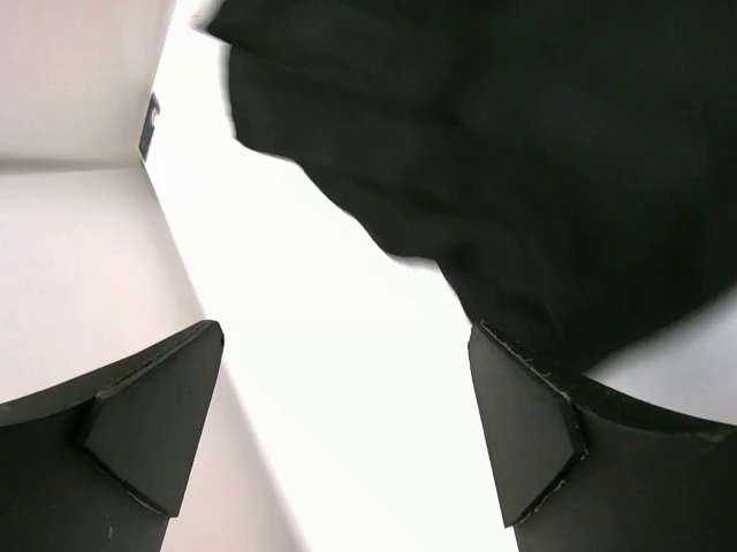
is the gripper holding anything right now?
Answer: no, its two fingers are open with nothing between them.
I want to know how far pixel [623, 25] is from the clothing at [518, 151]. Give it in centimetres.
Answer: 6.8 cm.
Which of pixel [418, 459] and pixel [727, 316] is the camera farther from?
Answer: Pixel [418, 459].
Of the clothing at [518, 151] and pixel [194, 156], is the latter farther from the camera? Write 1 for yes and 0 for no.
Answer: 1
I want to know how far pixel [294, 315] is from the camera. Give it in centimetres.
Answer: 46.4 cm.
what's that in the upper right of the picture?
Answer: a dark piece of fabric
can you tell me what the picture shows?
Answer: an open two-fingered gripper is over a bright white surface with a crumpled black cloth on it, and there's a pale wall-like area on the left.
